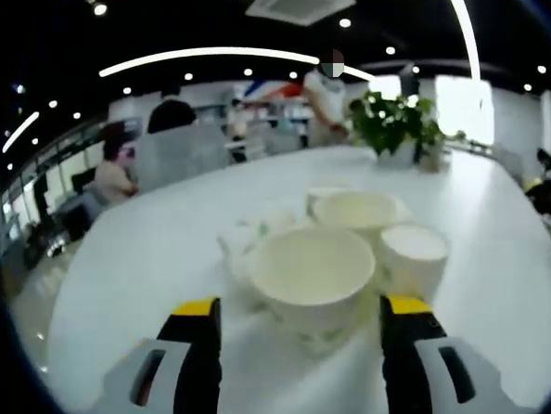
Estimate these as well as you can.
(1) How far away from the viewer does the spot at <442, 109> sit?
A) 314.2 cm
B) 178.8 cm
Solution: A) 314.2 cm
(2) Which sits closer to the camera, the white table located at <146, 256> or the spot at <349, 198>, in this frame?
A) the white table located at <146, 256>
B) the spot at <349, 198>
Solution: B) the spot at <349, 198>
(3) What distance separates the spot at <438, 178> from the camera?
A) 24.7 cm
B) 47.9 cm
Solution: B) 47.9 cm
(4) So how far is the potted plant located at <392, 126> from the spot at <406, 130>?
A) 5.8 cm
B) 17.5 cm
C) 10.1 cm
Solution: A) 5.8 cm
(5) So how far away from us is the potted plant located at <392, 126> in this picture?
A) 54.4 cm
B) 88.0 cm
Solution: A) 54.4 cm
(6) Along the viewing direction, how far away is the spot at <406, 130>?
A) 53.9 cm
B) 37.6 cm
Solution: A) 53.9 cm
